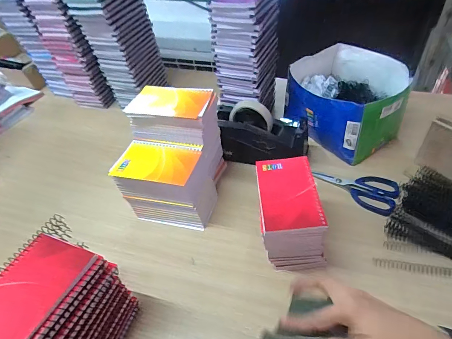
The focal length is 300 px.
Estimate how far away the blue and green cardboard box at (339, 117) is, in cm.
64.7
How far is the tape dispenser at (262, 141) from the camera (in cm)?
59.5
